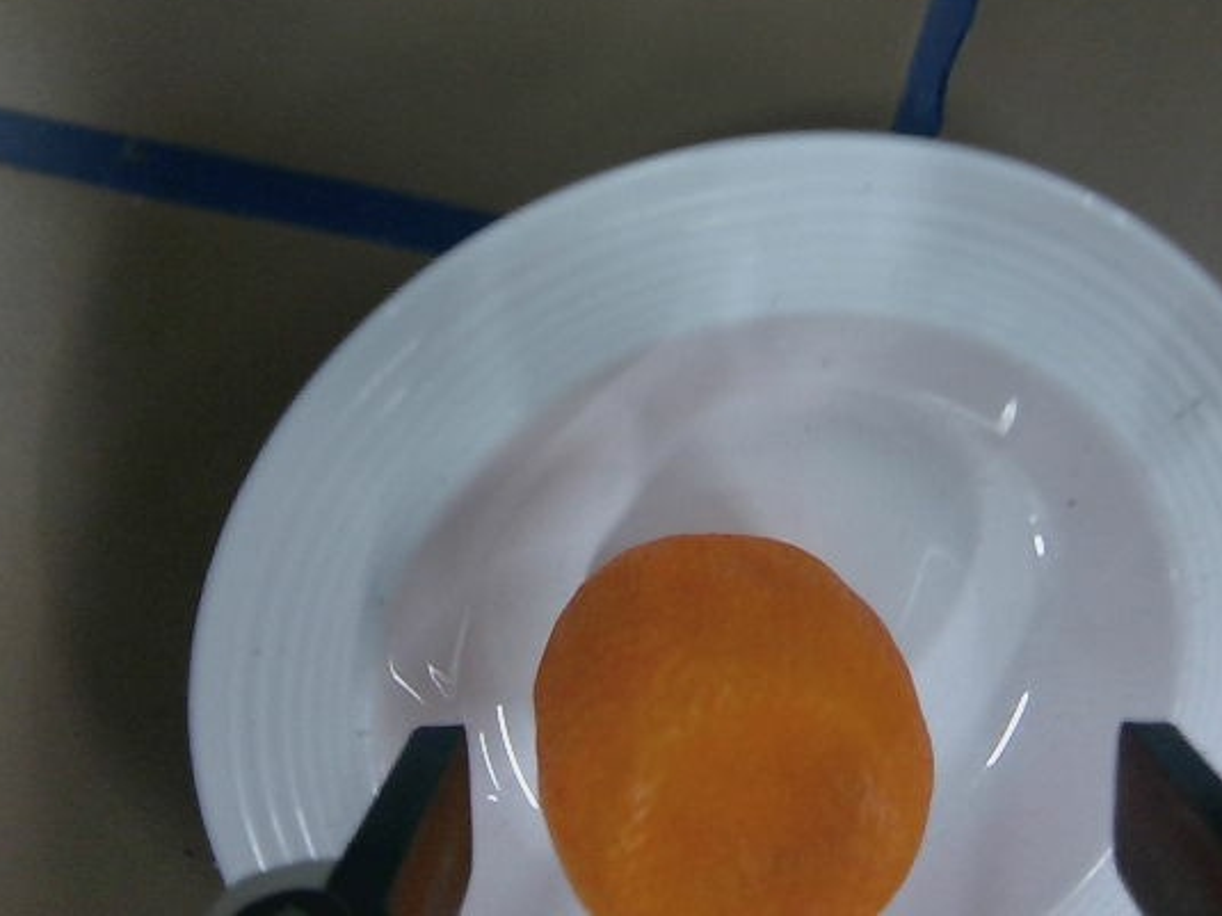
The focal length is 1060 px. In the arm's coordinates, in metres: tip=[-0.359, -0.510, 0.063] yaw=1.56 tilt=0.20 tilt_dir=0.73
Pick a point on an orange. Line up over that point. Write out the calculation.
Orange: pixel (736, 750)
Where the gripper would land: (779, 742)
Gap right in the image ~ -0.007 m
Gap up in the image ~ -0.001 m
Image right, in the arm's axes = (cos(yaw), sin(yaw)) = (cos(1.56), sin(1.56)) = (0.011, 1.000)
Image up, in the arm's axes = (-sin(yaw), cos(yaw)) = (-1.000, 0.011)
Move = gap right * image right + gap up * image up = -0.007 * (0.011, 1.000) + (-0.001) * (-1.000, 0.011) = (0.001, -0.007) m
Target = tip + move = (-0.359, -0.510) + (0.001, -0.007) = (-0.358, -0.517) m
Length of the move = sqrt(0.001**2 + (-0.007)**2) = 0.007 m
Lined up before the move (within 0.02 m)? 0.007 < 0.02, so yes
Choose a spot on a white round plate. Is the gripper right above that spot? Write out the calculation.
White round plate: pixel (910, 357)
Where the gripper would land: (779, 742)
Gap right in the image ~ 0.033 m
Gap up in the image ~ 0.047 m
Image right, in the arm's axes = (cos(yaw), sin(yaw)) = (cos(1.56), sin(1.56)) = (0.011, 1.000)
Image up, in the arm's axes = (-sin(yaw), cos(yaw)) = (-1.000, 0.011)
Move = gap right * image right + gap up * image up = 0.033 * (0.011, 1.000) + 0.047 * (-1.000, 0.011) = (-0.047, 0.034) m
Target = tip + move = (-0.359, -0.510) + (-0.047, 0.034) = (-0.406, -0.476) m
Length of the move = sqrt((-0.047)**2 + 0.034**2) = 0.058 m
Lined up (within 0.02 m)? 0.058 >= 0.02, so no
